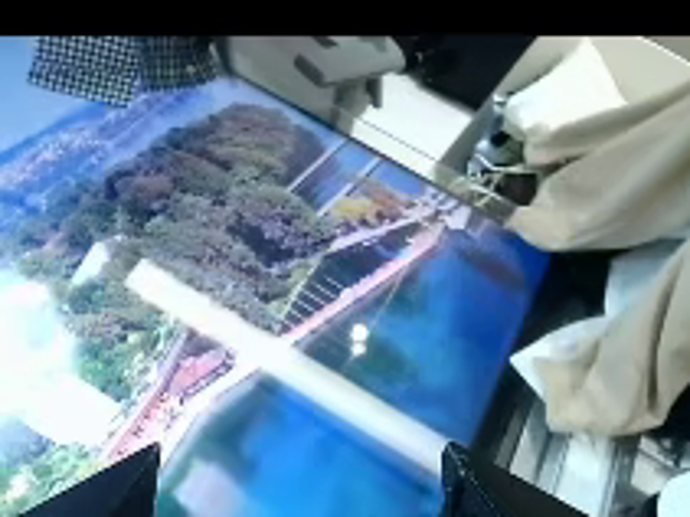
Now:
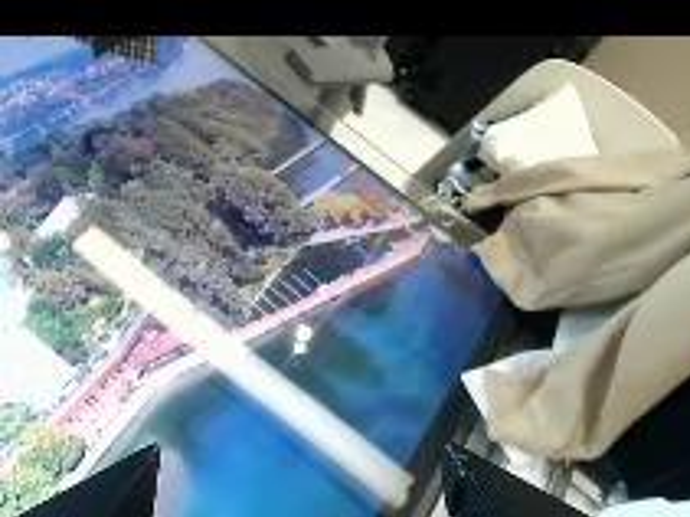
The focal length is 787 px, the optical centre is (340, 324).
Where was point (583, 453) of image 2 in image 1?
[647, 418]
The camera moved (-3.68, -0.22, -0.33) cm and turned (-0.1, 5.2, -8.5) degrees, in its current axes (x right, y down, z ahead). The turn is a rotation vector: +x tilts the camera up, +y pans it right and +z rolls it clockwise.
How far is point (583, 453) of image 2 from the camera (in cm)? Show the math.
In image 1: (647, 418)
Lens distortion: small
Corrected for the turn = (647, 418) rotated by (0.1, -5.2, 8.5) degrees = (551, 452)
Parallax in x = 551 - 583 = -32 px
Pixels from centre = 551 - 340 = 211 px
Depth = (focal length * move right - pixels from centre * move ahead) / parallax = (787 * (-3.68) - 211 * (-0.33)) / (-32) = (-2896.16 - (-69.63)) / (-32) = -2826.53 / (-32) = 88.3 cm
